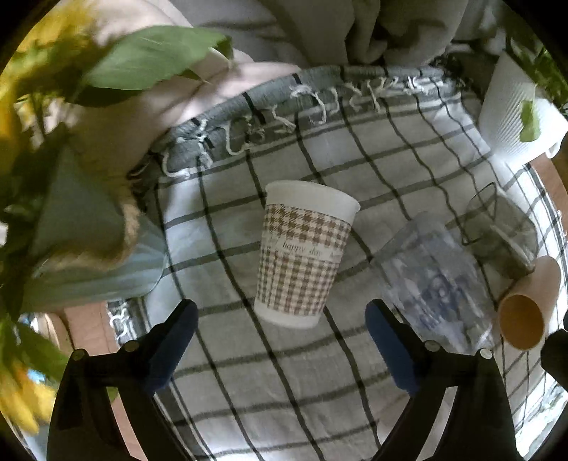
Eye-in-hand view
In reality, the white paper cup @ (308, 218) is 5.5 cm wide.
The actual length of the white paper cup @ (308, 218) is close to 9.6 cm.
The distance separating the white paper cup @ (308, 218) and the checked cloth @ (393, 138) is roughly 18.1 cm.
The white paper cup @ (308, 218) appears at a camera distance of 13.2 cm.
